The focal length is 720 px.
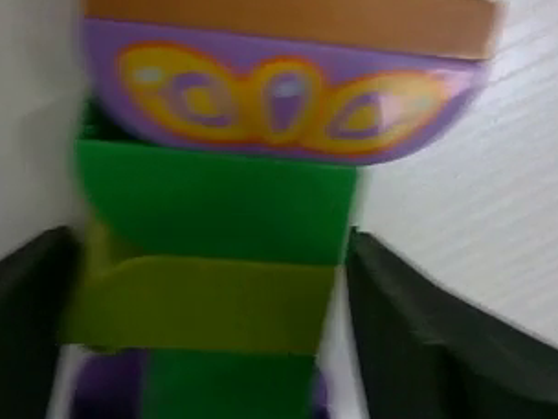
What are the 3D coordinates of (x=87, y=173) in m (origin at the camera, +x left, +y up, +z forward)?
(0.030, 0.006, 0.111)

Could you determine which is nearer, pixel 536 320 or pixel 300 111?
pixel 300 111

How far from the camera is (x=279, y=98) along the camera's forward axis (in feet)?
0.353

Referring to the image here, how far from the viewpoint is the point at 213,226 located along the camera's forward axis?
4.65 inches

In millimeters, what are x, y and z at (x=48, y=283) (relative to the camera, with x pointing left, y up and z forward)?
(40, -13, 125)

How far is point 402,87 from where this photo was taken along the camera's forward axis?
0.108 m

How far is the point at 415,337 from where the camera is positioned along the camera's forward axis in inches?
3.54

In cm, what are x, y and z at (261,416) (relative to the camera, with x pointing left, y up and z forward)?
(0.3, -3.8, 13.6)

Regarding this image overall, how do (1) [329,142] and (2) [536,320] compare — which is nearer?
(1) [329,142]

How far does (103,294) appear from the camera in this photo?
0.122 m

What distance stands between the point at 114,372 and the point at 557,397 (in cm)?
9.6

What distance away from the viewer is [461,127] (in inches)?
6.01

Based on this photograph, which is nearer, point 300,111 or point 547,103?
point 300,111

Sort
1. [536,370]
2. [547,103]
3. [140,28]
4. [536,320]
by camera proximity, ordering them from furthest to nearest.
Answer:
[536,320]
[547,103]
[140,28]
[536,370]

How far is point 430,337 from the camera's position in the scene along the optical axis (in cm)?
8.9

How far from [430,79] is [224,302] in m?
0.051

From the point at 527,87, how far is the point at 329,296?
0.064 m

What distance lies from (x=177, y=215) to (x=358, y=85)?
0.036m

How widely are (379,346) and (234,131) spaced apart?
0.039 m

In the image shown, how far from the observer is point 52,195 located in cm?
14.5

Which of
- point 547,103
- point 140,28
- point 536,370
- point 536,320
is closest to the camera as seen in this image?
point 536,370

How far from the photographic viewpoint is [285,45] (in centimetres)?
10.3

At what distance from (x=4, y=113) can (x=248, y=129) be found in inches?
2.16
